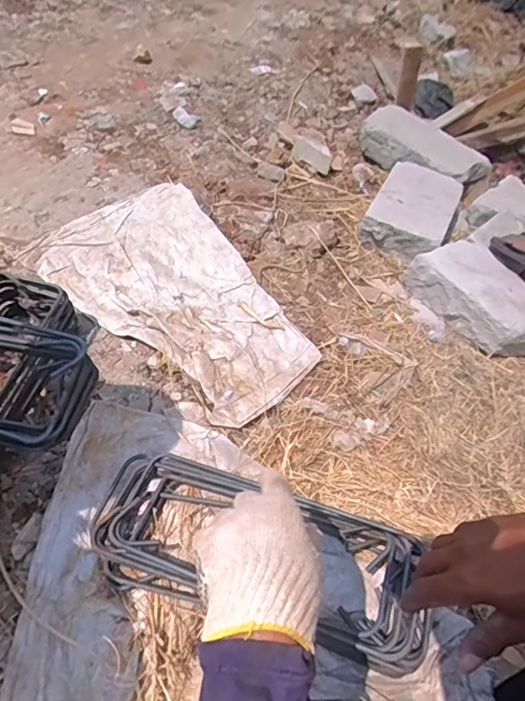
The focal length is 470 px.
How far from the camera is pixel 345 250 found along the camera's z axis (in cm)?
121.4

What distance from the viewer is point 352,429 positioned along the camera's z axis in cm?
84.1

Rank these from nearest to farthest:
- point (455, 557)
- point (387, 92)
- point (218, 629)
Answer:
point (218, 629) → point (455, 557) → point (387, 92)

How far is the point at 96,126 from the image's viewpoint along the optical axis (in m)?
1.482

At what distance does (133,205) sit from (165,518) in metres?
0.834

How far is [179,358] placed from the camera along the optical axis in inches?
36.18

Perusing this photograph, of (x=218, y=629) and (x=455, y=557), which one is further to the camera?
(x=455, y=557)

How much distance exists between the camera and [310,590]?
0.288m

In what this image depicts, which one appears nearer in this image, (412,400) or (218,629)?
(218,629)

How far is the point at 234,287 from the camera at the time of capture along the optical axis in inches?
41.09

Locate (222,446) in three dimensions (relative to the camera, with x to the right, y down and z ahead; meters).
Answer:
(-0.071, 0.168, 0.816)

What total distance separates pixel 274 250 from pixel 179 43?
1502mm

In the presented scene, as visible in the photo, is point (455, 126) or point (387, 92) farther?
point (387, 92)

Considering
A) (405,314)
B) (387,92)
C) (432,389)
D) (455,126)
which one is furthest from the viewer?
(387,92)

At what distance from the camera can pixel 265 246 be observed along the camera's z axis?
1.167 metres

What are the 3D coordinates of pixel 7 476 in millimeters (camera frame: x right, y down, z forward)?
(-401, 198, 731)

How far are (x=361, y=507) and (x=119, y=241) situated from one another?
816 mm

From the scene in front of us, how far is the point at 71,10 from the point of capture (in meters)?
2.114

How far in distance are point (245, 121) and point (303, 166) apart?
0.351 meters

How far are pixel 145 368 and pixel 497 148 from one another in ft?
4.827

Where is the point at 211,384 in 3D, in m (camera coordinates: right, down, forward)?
(-0.097, 0.065, 0.888)

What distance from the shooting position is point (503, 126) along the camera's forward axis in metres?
1.585

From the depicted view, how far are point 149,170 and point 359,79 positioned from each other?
4.073 ft
